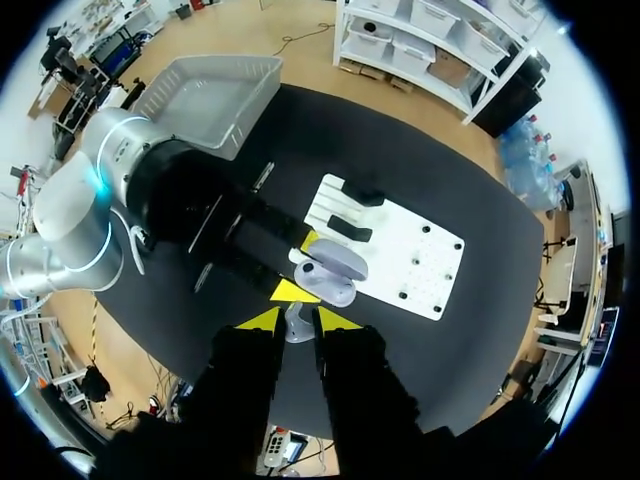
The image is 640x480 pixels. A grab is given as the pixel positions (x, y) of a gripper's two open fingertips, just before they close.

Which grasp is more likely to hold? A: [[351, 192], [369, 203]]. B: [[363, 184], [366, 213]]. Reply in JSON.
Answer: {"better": "B", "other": "too_narrow"}

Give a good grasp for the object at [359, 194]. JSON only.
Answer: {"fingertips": [[355, 210], [364, 185]]}

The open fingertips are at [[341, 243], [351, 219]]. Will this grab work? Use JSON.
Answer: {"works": true}

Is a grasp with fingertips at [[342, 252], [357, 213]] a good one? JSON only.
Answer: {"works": true}

